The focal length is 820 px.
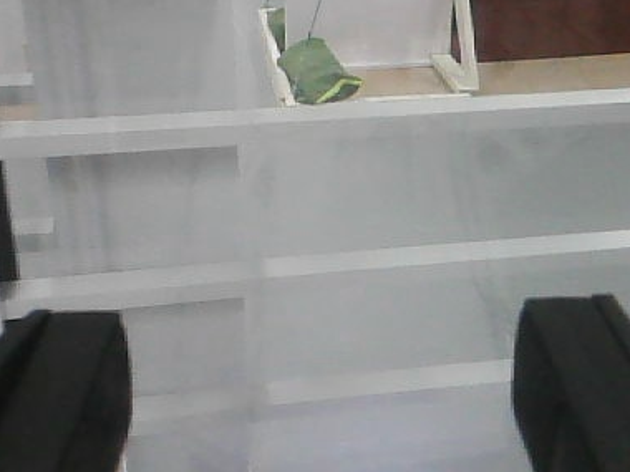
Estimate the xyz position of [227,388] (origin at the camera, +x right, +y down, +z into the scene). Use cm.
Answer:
(-3.7, 6.6, 36.7)

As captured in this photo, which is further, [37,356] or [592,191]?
[592,191]

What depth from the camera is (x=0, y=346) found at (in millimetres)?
107

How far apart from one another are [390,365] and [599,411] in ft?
0.919

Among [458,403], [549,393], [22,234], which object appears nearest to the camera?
[549,393]

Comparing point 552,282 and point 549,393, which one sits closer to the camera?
point 549,393

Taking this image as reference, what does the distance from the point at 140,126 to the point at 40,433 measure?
0.851 feet

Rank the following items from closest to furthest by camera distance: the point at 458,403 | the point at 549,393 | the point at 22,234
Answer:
the point at 549,393 < the point at 22,234 < the point at 458,403

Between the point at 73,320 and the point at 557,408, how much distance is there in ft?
0.209

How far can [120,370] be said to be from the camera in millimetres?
116

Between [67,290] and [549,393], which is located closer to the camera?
[549,393]

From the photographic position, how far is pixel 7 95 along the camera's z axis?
1.030ft

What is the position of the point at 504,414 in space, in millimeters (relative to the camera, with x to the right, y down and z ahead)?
(92, 85, 408)

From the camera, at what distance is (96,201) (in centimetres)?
32.7

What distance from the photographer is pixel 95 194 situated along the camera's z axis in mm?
328

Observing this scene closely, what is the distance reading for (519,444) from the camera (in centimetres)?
44.8

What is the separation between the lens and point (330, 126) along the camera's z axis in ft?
1.165

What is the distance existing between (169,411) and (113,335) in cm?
25.7

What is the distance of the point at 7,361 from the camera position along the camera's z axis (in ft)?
0.334

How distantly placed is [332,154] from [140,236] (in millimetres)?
87

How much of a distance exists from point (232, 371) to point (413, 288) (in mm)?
87

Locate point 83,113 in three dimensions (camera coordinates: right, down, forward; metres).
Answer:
(-0.093, -0.050, 0.331)

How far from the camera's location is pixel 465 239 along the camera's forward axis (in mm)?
346
